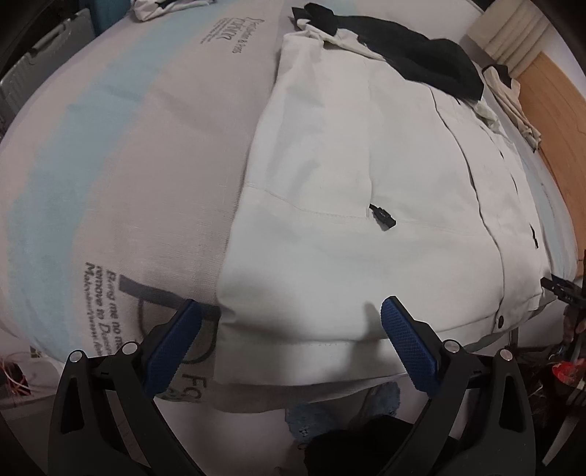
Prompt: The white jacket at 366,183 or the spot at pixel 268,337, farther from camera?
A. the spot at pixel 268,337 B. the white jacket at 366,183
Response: B

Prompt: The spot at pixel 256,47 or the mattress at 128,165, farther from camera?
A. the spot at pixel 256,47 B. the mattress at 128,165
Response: A

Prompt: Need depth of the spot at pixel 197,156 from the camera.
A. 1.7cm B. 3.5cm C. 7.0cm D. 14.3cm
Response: D

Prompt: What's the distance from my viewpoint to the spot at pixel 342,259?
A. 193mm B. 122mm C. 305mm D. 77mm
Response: B

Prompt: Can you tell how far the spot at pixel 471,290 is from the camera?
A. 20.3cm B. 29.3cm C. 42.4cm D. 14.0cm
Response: D

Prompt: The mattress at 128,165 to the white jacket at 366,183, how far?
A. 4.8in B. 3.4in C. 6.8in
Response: C

